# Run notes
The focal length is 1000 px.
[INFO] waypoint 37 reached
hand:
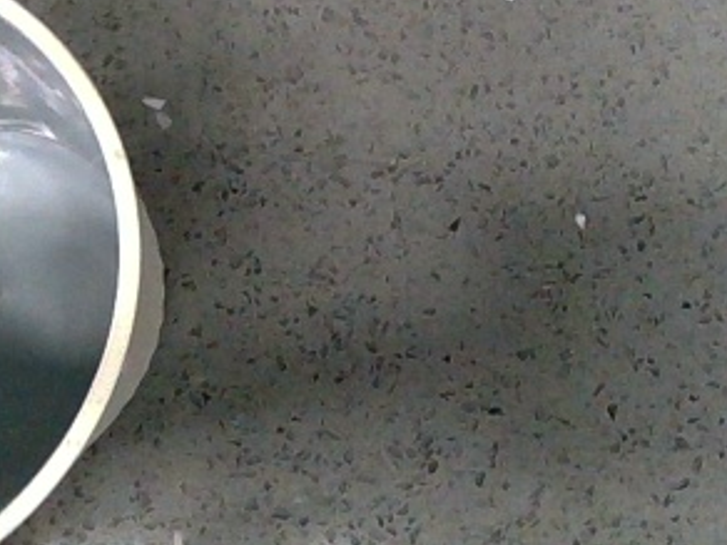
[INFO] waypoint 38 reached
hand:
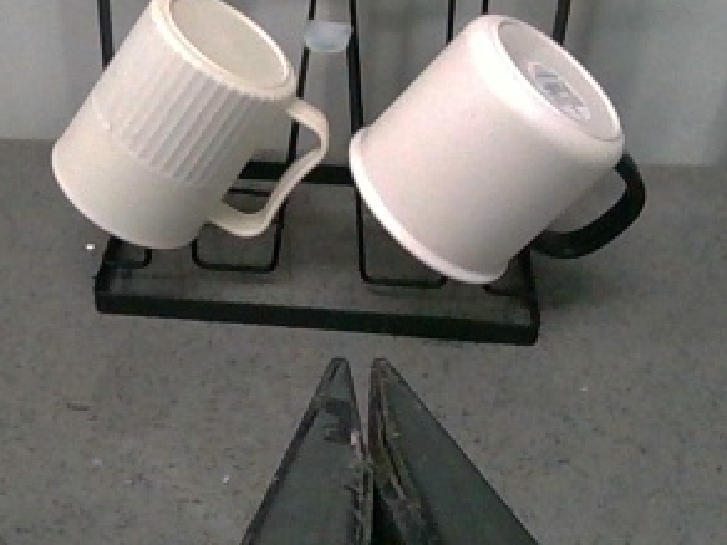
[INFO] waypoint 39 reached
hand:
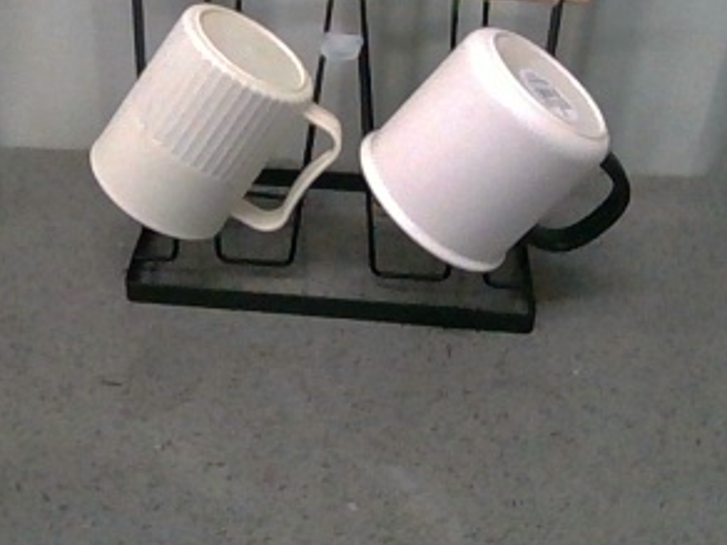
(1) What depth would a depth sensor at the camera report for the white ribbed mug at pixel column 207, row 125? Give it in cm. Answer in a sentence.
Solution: The depth of the white ribbed mug at pixel column 207, row 125 is 46.4cm.
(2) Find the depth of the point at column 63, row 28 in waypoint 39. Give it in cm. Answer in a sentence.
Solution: The distance between the lens and the point at column 63, row 28 in waypoint 39 is 62.7cm.
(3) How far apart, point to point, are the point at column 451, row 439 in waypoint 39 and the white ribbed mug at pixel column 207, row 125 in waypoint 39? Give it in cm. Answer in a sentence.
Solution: Measured point to point, the point at column 451, row 439 in waypoint 39 and the white ribbed mug at pixel column 207, row 125 in waypoint 39 are 18.8cm apart.
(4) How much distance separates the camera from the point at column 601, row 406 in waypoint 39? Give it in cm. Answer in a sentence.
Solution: The point at column 601, row 406 in waypoint 39 is at a depth of 51.2cm.
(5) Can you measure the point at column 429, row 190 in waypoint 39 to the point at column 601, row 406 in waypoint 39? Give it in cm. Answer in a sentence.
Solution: The direct distance between the point at column 429, row 190 in waypoint 39 and the point at column 601, row 406 in waypoint 39 works out to 13.9cm.
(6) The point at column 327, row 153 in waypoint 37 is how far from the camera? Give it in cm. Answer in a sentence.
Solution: Measured from the camera, the point at column 327, row 153 in waypoint 37 is 22.1cm away.
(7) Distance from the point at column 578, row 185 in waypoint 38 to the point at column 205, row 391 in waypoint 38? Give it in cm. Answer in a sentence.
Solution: The actual distance between the point at column 205, row 391 in waypoint 38 and the point at column 578, row 185 in waypoint 38 is close to 19.3cm.
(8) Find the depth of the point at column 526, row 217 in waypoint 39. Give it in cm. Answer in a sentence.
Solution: By my estimate, the point at column 526, row 217 in waypoint 39 is 48.6cm from the camera.
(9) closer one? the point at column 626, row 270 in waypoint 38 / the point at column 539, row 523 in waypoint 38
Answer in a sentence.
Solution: Looking at the point at column 626, row 270 in waypoint 38 and the point at column 539, row 523 in waypoint 38, what sits nearer the lens is the point at column 539, row 523 in waypoint 38.
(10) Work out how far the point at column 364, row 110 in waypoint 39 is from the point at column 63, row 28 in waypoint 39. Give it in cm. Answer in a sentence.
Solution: The distance from the point at column 364, row 110 in waypoint 39 to the point at column 63, row 28 in waypoint 39 is 23.3cm.
